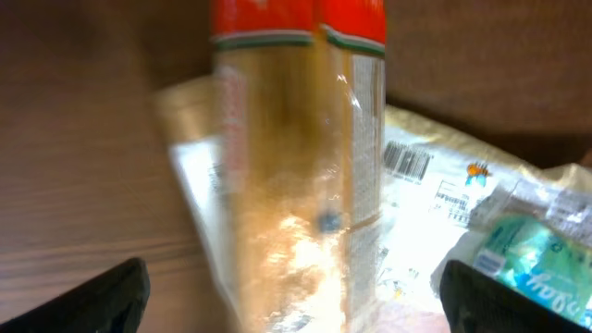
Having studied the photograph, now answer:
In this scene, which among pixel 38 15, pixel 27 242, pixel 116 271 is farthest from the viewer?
pixel 27 242

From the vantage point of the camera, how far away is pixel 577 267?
6.19 inches

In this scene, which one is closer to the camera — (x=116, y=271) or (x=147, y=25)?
(x=116, y=271)

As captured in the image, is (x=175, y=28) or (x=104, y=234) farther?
(x=104, y=234)

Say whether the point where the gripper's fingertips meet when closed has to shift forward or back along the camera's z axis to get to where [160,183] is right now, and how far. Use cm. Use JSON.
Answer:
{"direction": "forward", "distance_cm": 9.7}

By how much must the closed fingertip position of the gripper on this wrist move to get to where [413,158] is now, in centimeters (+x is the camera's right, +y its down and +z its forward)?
(7.2, -3.9, 8.5)

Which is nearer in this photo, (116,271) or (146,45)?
(116,271)

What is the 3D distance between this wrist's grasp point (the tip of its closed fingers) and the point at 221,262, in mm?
120

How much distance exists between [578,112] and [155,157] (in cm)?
29.1

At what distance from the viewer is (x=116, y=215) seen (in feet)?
0.633

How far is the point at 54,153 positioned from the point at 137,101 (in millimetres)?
61

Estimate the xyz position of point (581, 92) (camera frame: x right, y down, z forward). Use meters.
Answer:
(0.201, -0.051, 0.208)

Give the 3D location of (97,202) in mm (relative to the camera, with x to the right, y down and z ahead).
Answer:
(-125, 23, 190)

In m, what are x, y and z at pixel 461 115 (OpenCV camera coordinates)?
(0.114, -0.034, 0.203)

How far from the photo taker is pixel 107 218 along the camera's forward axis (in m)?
0.193

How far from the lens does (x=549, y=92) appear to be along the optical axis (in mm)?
206

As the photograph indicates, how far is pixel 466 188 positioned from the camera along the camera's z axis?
6.97 inches

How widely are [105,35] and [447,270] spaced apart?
0.204m

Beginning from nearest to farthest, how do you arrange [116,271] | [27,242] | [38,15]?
[116,271] → [38,15] → [27,242]

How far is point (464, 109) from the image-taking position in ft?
0.663

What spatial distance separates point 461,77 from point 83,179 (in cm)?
25.2

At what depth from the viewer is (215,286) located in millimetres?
211

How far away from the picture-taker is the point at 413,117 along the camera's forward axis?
18.6 cm

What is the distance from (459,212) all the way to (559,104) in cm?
11.5

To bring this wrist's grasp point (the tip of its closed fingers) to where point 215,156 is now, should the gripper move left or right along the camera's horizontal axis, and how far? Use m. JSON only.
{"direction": "left", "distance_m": 0.048}

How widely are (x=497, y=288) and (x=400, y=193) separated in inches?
4.43

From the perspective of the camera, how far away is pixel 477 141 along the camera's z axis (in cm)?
18.3
